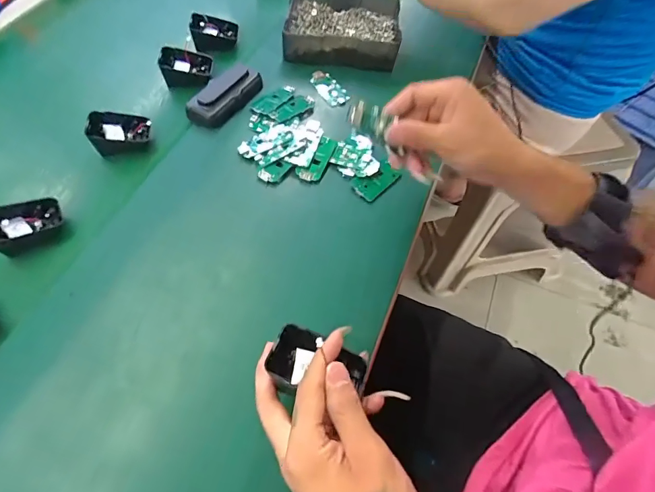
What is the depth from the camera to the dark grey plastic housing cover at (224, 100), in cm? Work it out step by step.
Edges: (195, 124), (253, 70)
Actual size across the line of sight ~ 10.0 cm
Size in the image = sqrt((253 - 195)**2 + (124 - 70)**2) = 79 px
Focal length ~ 400 px
Depth = focal length * actual size / size in the image = 400 * 10.0 / 79 = 50.6 cm
